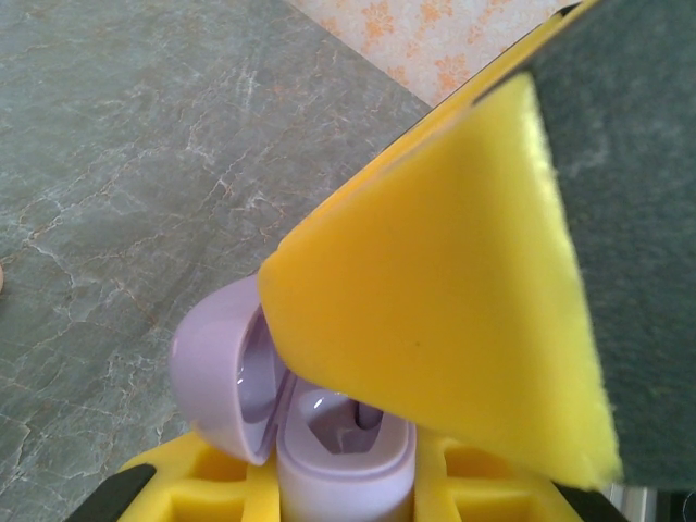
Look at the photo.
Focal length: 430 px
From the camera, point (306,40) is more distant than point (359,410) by 0.506 m.
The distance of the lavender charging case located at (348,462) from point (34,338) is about 0.236 m.
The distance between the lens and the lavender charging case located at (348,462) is 0.057 m.
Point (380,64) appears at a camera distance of 0.668 m.
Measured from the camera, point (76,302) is 0.245 m away.
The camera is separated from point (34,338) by 0.225 m.
